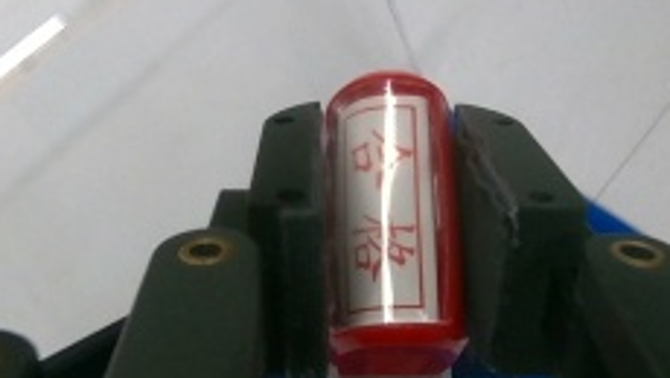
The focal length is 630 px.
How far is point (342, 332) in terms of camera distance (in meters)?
0.10

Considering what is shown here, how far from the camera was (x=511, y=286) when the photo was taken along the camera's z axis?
0.283 ft

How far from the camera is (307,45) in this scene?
0.792 ft

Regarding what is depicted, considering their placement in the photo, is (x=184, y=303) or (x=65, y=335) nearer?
(x=184, y=303)

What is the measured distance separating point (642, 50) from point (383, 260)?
0.17m

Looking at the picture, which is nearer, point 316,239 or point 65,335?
point 316,239

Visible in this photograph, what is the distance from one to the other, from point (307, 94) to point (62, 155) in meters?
0.09

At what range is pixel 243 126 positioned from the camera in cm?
22.7

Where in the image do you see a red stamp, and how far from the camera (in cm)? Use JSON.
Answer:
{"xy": [388, 219], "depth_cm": 10.2}

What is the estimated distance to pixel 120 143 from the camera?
23.0 cm

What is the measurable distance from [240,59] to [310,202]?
166 mm

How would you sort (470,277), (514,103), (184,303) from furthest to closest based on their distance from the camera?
1. (514,103)
2. (470,277)
3. (184,303)

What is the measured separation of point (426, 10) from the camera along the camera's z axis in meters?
0.24

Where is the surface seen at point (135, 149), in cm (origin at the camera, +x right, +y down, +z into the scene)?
(-7.1, -1.4, 22.9)

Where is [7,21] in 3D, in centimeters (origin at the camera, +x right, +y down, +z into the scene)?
(-13.8, -7.0, 27.0)

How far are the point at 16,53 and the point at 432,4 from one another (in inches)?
6.60

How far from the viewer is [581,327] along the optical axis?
78mm

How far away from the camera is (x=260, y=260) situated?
0.08 metres
